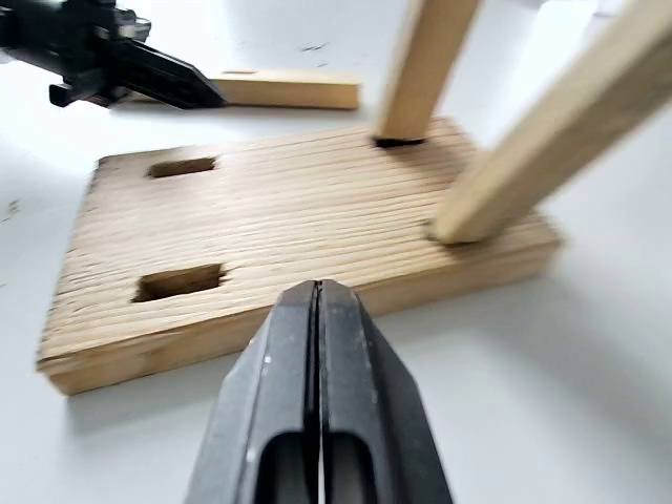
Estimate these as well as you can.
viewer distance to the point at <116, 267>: 6 inches
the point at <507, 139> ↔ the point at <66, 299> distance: 7 inches
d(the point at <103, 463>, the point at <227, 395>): 4 inches
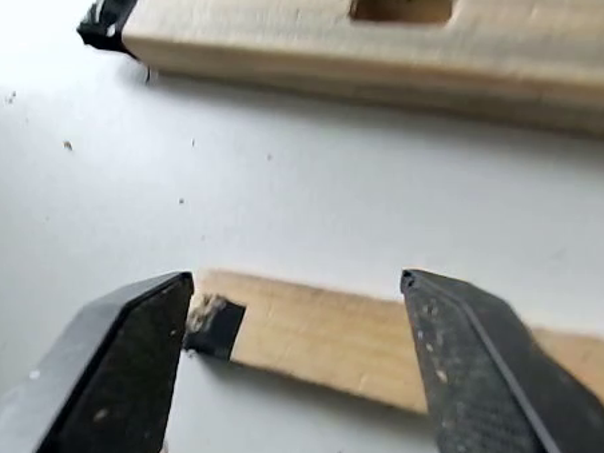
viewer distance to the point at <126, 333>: 3 inches
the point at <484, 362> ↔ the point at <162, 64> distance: 7 inches
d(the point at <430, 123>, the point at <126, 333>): 4 inches
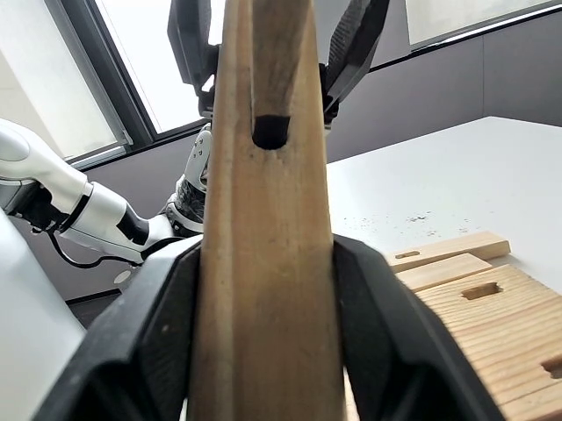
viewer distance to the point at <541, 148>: 20 inches
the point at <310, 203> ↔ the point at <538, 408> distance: 9 inches
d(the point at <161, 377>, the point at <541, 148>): 29 inches
